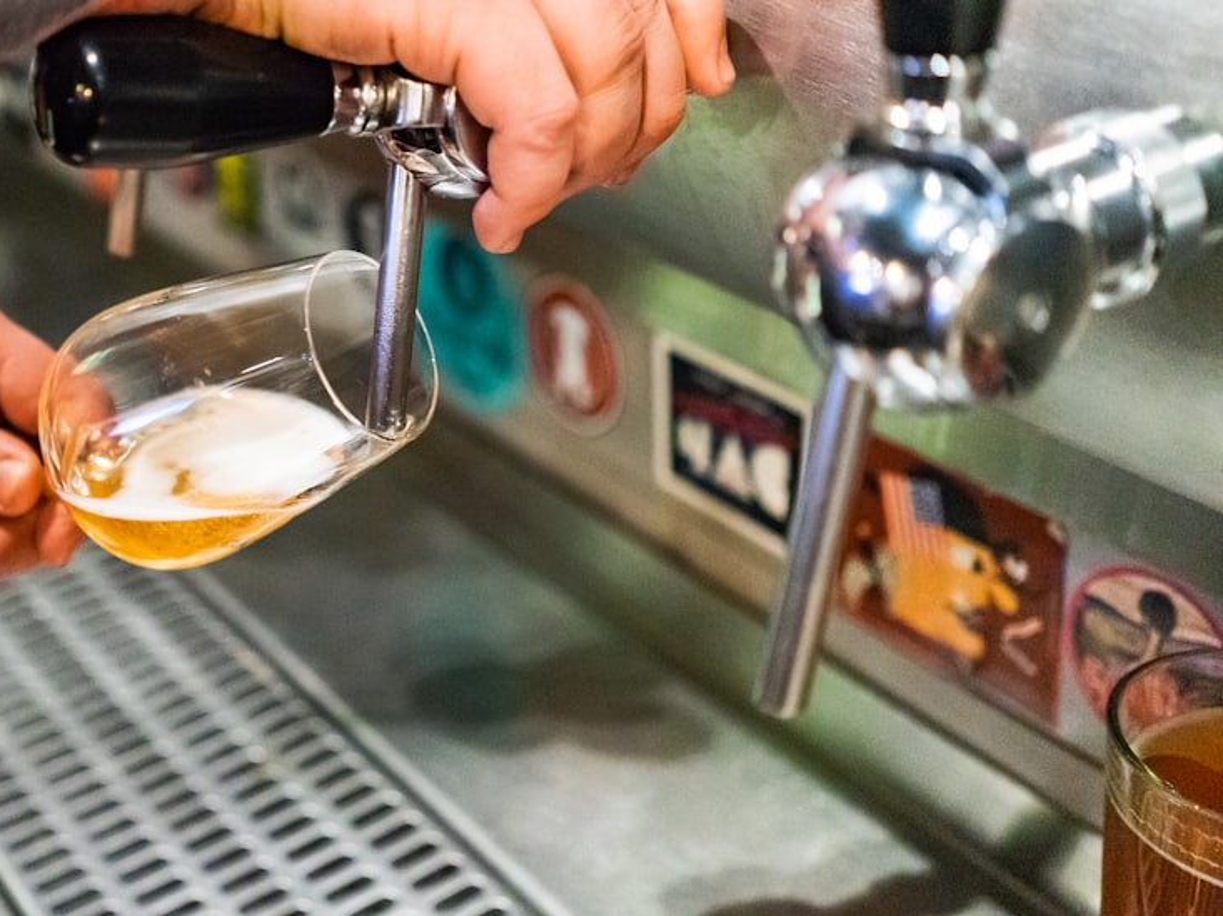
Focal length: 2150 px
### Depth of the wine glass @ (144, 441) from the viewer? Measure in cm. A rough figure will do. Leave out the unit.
48

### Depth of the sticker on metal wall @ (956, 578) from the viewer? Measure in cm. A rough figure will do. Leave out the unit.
55

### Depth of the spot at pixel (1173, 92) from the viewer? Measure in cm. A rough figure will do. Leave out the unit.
38

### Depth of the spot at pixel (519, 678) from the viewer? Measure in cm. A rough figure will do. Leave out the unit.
63

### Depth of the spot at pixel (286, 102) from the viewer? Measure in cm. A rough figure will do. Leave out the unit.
40

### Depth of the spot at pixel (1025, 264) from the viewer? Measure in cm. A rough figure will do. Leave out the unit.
33

